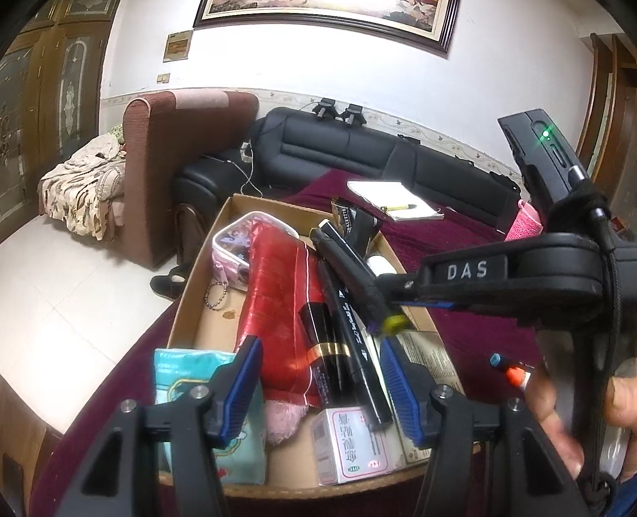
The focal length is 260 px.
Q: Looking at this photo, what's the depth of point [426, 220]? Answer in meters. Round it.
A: ~0.55 meters
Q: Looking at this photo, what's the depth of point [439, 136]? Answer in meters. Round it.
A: ~1.45 meters
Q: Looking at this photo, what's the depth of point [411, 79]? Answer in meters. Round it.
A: ~1.30 meters
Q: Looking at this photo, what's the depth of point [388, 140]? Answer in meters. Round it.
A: ~1.38 meters
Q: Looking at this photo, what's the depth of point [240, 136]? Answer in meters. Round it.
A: ~1.50 meters
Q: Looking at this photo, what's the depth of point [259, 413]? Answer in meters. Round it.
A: ~0.11 meters
